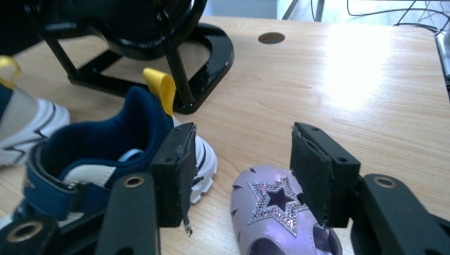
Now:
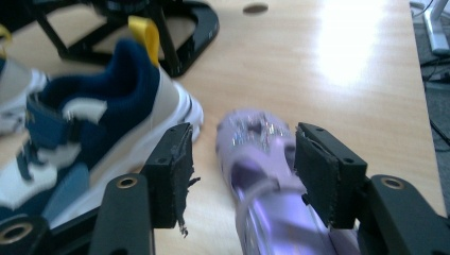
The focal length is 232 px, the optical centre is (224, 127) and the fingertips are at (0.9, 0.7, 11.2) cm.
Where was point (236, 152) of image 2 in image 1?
[256, 225]
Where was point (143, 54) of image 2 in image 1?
[157, 106]
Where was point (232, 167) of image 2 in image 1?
[252, 244]
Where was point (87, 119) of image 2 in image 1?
[92, 184]
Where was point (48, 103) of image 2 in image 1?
[50, 168]
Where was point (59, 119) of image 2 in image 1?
[62, 189]
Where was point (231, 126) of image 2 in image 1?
[250, 189]
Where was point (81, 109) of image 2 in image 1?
[86, 175]
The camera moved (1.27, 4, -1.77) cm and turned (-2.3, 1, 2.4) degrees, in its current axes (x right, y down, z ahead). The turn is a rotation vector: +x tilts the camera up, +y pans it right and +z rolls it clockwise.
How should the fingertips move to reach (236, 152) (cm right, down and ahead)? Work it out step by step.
Match in image 1: (256, 225)
Lens distortion: small
With the camera's turn undone = (256, 225) rotated by (2.3, -1, -2.4) degrees = (255, 213)
Parallax in y = 213 - 152 = 61 px
Pixels from centre = 213 - 127 = 86 px
Depth = (focal length · move down - pixels from centre · move ahead) / parallax = (232 · 4 - 86 · (-1.77)) / 61 = (928 - (-152.22)) / 61 = 1080.22 / 61 = 17.7 cm
Right of the camera = (x - centre x) · depth / focal length = (236 - 224) · 17.7 / 232 = 0.9 cm
Down from the camera = (y - centre y) · depth / focal length = (152 - 127) · 17.7 / 232 = 1.9 cm
Offset = (right, down, depth) - fingertips = (0.9, 1.9, 17.7) - (0.9, 0.7, 11.2) = (0.0, 1.2, 6.5) cm
Between the fingers? no
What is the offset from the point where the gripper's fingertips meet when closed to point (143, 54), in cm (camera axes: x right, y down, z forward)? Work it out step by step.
Match in image 1: (157, 106)
Lens distortion: small
With the camera's turn undone = (157, 106) rotated by (2.3, -1, -2.4) degrees = (151, 99)
Parallax in y = 99 - 54 = 45 px
Pixels from centre = 99 - 127 = -28 px
Depth = (focal length · move down - pixels from centre · move ahead) / parallax = (232 · 4 - (-28) · (-1.77)) / 45 = (928 - 49.56) / 45 = 878.44 / 45 = 19.5 cm
Right of the camera = (x - centre x) · depth / focal length = (143 - 224) · 19.5 / 232 = -6.8 cm
Down from the camera = (y - centre y) · depth / focal length = (54 - 127) · 19.5 / 232 = -6.1 cm
Offset = (right, down, depth) - fingertips = (-6.8, -6.1, 19.5) - (0.9, 0.7, 11.2) = (-7.7, -6.8, 8.3) cm
Between the fingers? no
